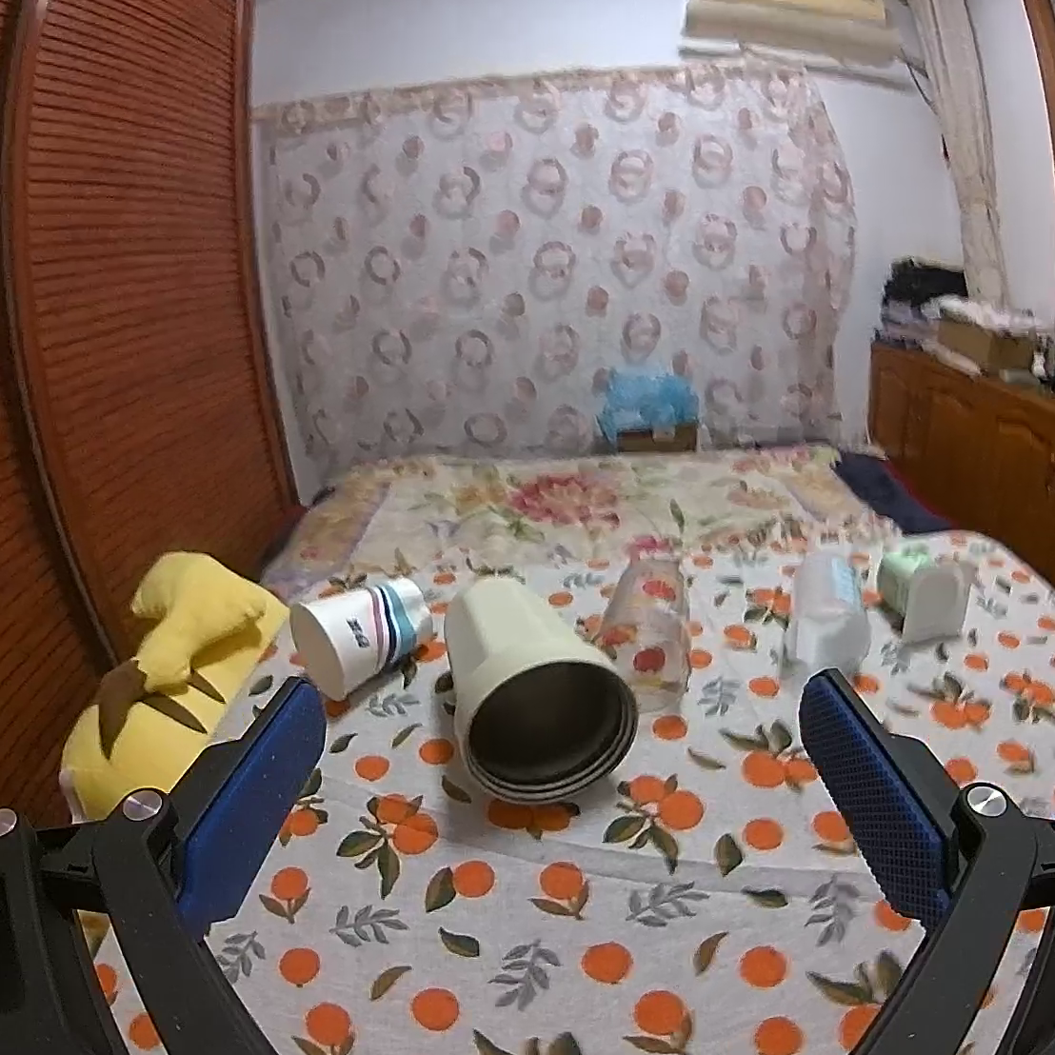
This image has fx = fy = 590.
Q1. In standard image pixel coordinates, would the check x(the yellow plush toy) > x(the white striped paper cup) pass?
A1. no

Q2. Seen from the camera, which direction should I sweep my arm to get from the yellow plush toy over to the white striped paper cup: left or right?
A2. right

